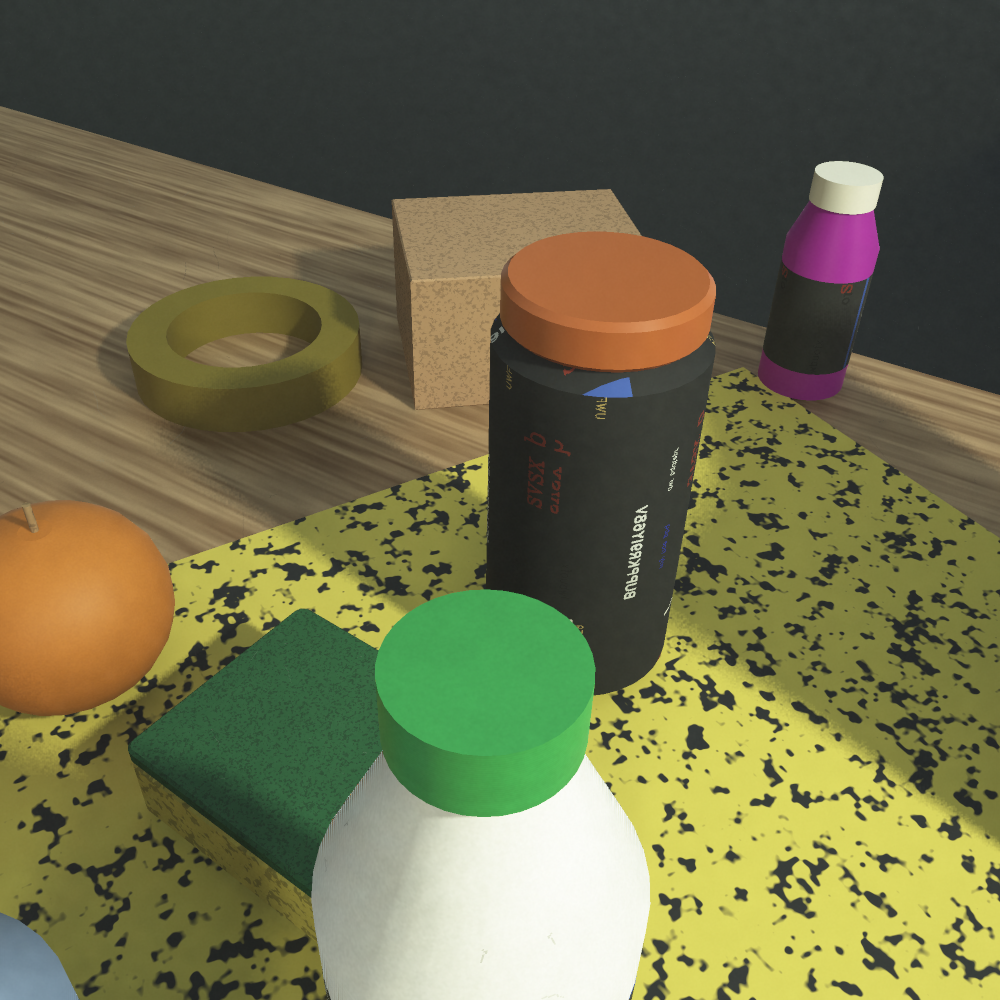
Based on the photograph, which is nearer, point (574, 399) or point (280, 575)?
point (574, 399)

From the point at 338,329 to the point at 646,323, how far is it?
0.899 ft

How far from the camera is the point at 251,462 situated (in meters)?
0.458

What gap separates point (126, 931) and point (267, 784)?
0.056m

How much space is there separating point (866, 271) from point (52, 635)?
1.228ft

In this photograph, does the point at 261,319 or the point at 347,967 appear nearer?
the point at 347,967

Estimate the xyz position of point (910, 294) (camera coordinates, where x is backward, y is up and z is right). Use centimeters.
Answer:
(-191.9, 39.0, 77.8)

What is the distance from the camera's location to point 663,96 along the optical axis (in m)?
2.835

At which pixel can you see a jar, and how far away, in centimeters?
(597, 434), 27.8 centimeters

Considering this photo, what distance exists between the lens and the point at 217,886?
295 millimetres

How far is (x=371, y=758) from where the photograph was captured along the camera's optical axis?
0.963 feet

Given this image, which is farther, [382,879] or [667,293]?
[667,293]

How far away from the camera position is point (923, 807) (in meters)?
0.321

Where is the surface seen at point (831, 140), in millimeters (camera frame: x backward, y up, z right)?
(-2581, 917, 845)

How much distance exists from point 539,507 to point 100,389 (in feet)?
0.975

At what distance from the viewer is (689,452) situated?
0.298m

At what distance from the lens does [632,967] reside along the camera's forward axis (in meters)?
0.160

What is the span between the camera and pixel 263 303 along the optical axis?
539mm
